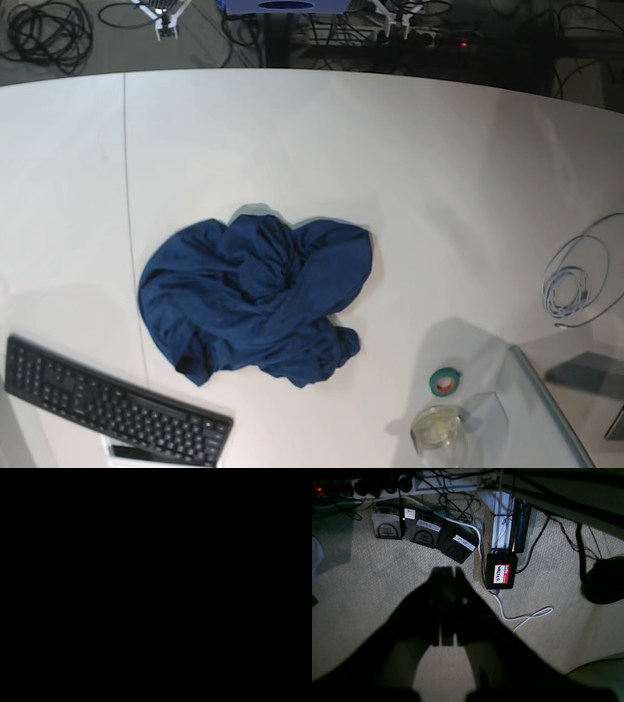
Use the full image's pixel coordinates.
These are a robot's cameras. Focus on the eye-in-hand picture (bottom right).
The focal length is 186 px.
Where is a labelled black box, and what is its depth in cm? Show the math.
Pixel: (501, 571)
Opposite edges: (485, 571), (515, 571)
Span in the image = 515 - 485 = 30 px
Real span: about 9.2 cm
Distance from the camera = focal length * real span / span in the image = 186 * 9.2 / 30 = 57.0 cm
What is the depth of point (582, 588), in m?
0.684
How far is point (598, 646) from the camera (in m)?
0.832
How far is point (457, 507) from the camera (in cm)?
54.6
